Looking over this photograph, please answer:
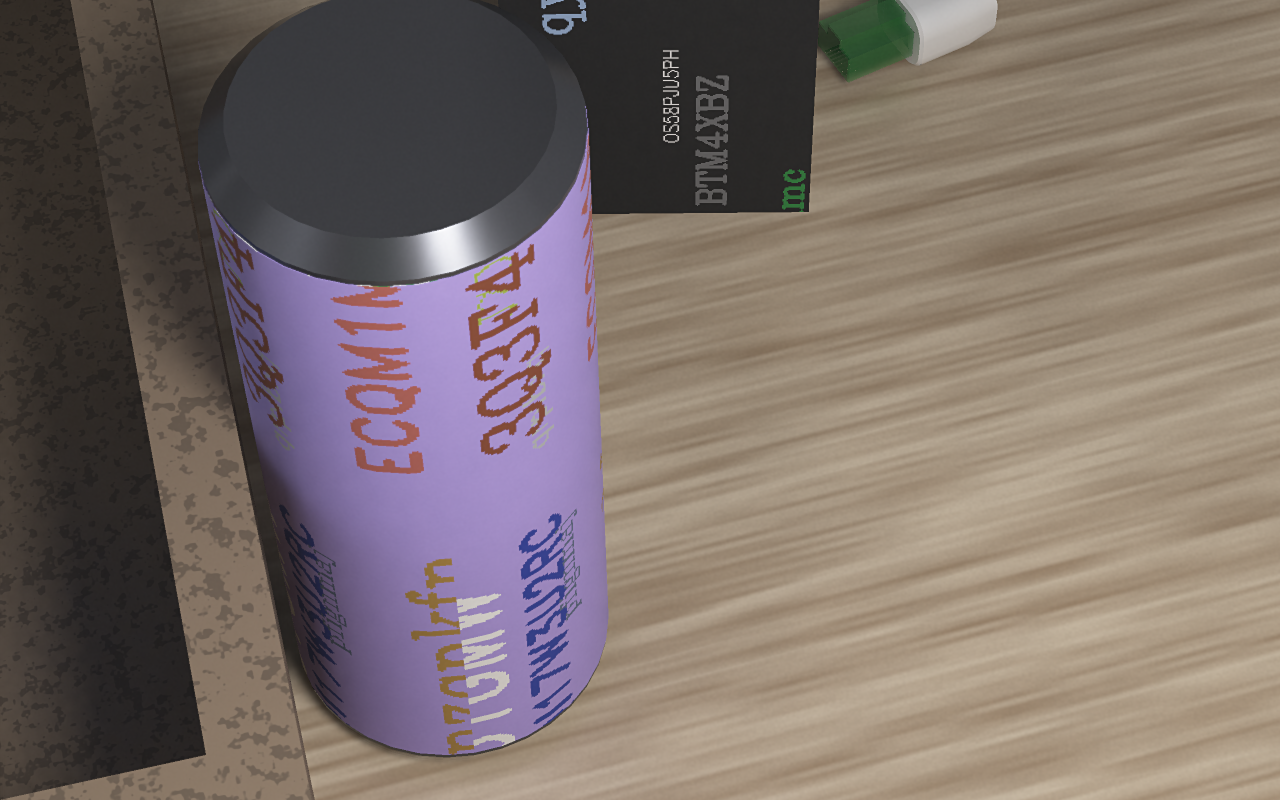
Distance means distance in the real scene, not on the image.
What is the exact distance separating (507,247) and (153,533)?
15.0cm

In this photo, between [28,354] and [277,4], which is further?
[277,4]

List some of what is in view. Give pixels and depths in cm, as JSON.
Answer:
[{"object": "plug", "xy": [901, 32], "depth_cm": 56.9}]

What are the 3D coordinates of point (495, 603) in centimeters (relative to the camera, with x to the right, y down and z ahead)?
(-2.2, 3.1, 44.8)

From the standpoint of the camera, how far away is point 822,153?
0.565m

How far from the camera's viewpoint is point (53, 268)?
1.793 feet

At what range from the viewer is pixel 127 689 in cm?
49.2

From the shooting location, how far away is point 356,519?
1.406 ft

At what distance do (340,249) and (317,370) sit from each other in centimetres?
2.6

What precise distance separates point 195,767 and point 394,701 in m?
0.072

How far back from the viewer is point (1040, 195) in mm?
558

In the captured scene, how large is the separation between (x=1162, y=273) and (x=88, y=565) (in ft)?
0.670

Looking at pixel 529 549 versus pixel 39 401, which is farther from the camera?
pixel 39 401

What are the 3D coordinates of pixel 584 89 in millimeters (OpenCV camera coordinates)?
(-10, -56, 527)

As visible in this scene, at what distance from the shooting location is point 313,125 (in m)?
0.392

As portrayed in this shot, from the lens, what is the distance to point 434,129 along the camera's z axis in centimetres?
39.1

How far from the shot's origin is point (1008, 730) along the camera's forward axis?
489 mm

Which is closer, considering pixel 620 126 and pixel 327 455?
pixel 327 455
